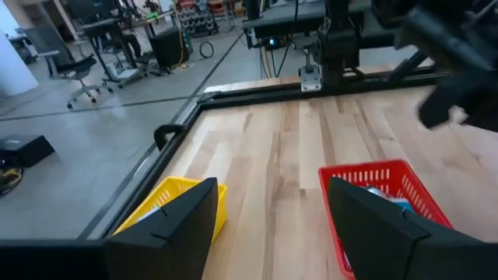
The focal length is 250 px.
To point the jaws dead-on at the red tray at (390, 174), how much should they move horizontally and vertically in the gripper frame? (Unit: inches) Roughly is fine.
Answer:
7 to the right; 4 down
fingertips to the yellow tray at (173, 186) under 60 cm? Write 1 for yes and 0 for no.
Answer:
1
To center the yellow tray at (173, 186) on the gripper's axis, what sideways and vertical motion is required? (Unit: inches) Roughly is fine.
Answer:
5 to the left; 6 down
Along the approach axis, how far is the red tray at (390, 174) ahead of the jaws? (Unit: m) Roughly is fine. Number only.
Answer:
0.20
